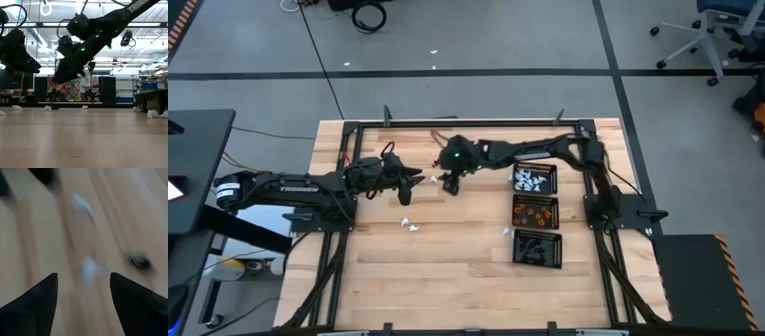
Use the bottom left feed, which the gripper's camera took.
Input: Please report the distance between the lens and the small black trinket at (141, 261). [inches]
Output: Approx. 8.3 in.
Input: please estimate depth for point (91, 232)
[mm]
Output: Approx. 230 mm.
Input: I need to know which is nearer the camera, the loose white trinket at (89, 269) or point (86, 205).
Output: The loose white trinket at (89, 269).
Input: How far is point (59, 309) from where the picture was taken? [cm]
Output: Approx. 18.4 cm.
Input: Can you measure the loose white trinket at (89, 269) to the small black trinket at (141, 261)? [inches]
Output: Approx. 2.7 in.
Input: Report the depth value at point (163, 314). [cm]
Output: Approx. 5.7 cm.
